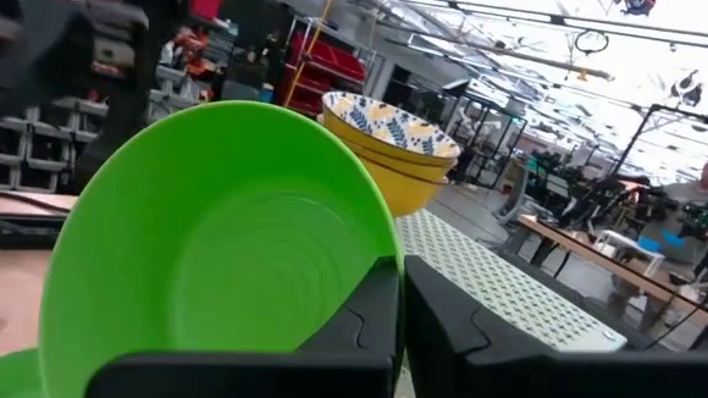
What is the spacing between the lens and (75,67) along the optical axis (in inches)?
8.87

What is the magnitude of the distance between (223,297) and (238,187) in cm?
4.3

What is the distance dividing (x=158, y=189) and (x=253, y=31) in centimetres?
508.7

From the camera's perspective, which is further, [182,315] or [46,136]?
[46,136]

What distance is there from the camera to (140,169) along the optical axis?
141 mm

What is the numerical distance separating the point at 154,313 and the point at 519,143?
5181 mm

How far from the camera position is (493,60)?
484.0cm

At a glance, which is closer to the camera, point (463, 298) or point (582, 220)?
point (463, 298)

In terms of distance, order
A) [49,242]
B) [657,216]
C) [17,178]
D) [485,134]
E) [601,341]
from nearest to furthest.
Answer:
[601,341] < [49,242] < [17,178] < [657,216] < [485,134]

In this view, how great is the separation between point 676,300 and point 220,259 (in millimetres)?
2630

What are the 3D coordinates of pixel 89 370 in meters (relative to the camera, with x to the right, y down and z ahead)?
(-0.086, 0.056, 0.126)

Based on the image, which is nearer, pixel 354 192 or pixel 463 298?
pixel 463 298

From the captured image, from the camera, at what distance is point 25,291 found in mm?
492

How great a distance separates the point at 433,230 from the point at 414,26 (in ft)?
17.367

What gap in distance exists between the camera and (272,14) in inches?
186.92

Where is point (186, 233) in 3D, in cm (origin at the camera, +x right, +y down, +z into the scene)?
(-6.7, 1.4, 15.6)

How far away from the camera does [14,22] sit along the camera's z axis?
20.8 centimetres

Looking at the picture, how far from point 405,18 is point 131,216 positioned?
553.7 centimetres

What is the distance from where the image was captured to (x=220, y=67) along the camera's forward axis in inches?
91.00

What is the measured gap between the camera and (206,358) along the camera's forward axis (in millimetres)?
35

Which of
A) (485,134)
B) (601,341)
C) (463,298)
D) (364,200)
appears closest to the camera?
(463,298)

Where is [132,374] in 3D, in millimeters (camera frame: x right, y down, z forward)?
(-20, 16, 35)

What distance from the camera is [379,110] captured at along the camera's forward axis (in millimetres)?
382
